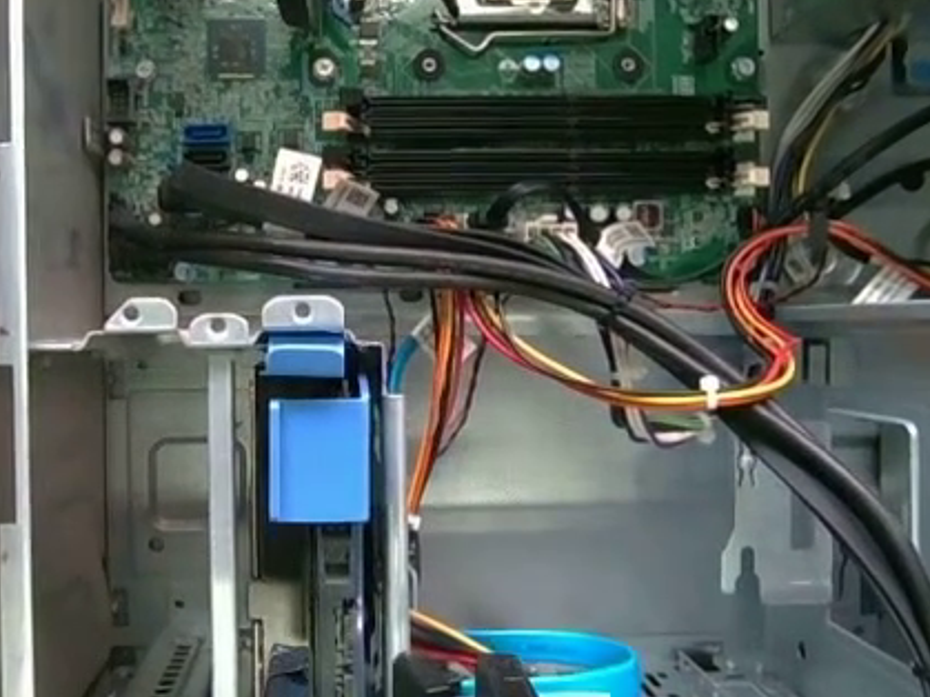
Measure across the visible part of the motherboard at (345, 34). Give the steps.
Physical size ≈ 24.6 cm
Edge pixels: (105, 34), (760, 34)
Size in the image = 760 - 105 = 655 px
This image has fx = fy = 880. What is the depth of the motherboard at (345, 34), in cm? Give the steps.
Depth = focal length * physical size / size in the image = 880 * 24.6 / 655 = 33.1 cm
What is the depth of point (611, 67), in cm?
32.7
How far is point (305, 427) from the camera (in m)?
0.186
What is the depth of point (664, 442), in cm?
29.8
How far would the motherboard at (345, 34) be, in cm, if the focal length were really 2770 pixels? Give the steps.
Depth = focal length * physical size / size in the image = 2770 * 24.6 / 655 = 104.0 cm
